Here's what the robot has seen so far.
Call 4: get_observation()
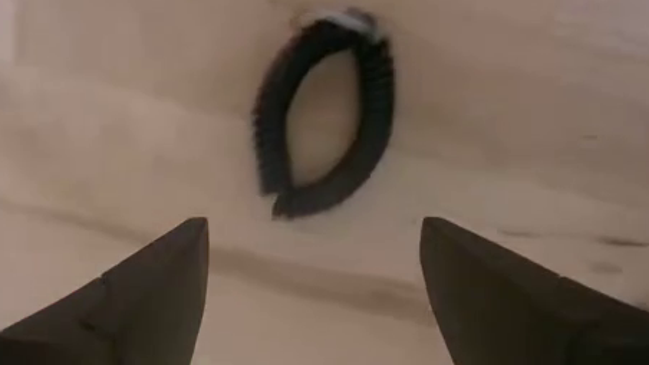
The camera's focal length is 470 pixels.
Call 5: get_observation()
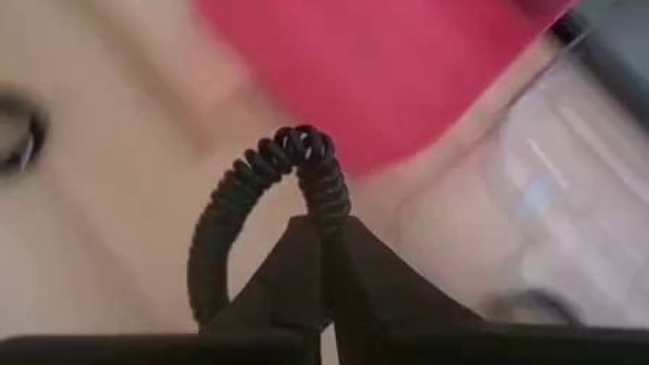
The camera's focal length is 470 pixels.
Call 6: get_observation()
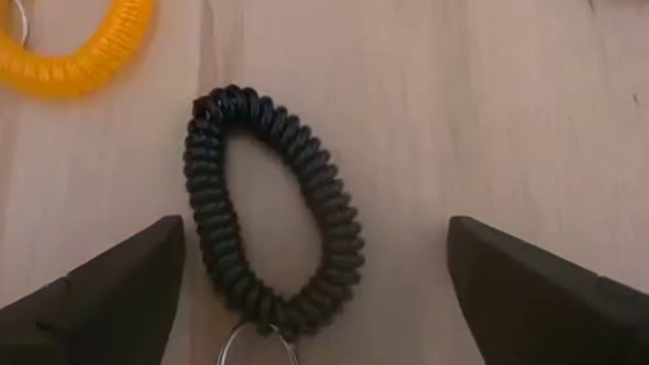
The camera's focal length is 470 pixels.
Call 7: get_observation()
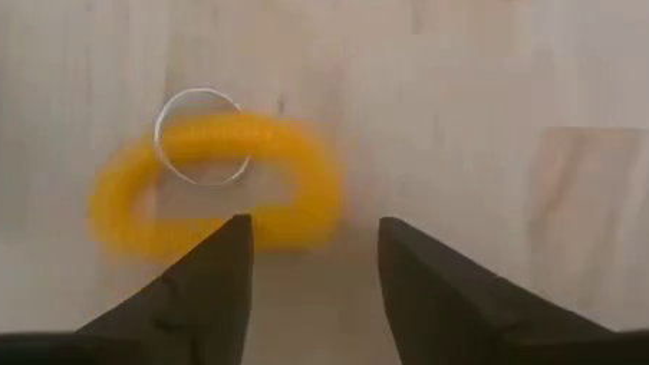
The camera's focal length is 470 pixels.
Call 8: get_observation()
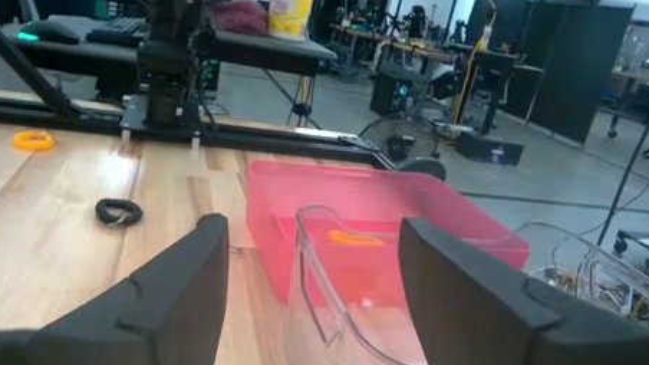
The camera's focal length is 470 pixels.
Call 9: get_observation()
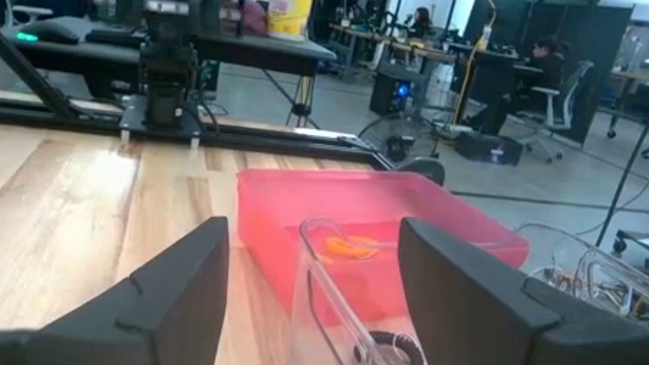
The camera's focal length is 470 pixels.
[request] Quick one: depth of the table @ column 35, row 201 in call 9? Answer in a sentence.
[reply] The table @ column 35, row 201 in call 9 sits 46.3cm from the camera.
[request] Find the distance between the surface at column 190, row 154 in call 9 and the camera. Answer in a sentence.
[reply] In camera coordinates, the surface at column 190, row 154 in call 9 has a depth of 69.1cm.
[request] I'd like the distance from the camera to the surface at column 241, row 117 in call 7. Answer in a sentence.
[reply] The camera's distance to the surface at column 241, row 117 in call 7 comes out to 11.8cm.
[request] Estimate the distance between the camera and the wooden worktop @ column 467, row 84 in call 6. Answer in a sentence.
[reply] Looking through the camera, the wooden worktop @ column 467, row 84 in call 6 is about 12.1cm away.
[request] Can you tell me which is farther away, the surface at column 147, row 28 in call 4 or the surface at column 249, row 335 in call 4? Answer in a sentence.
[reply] Comparing how far the surface at column 147, row 28 in call 4 and the surface at column 249, row 335 in call 4 are from the camera, the farther is the surface at column 249, row 335 in call 4.
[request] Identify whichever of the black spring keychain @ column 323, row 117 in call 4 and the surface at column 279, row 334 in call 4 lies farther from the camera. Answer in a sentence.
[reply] Of the black spring keychain @ column 323, row 117 in call 4 and the surface at column 279, row 334 in call 4, the one sitting further away is the surface at column 279, row 334 in call 4.
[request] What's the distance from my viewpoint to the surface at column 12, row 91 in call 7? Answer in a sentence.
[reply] The surface at column 12, row 91 in call 7 appears at a camera distance of 12.0cm.
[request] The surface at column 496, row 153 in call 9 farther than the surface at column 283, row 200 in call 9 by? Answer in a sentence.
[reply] The depth offset of the surface at column 496, row 153 in call 9 relative to the surface at column 283, row 200 in call 9 is 393.8cm.
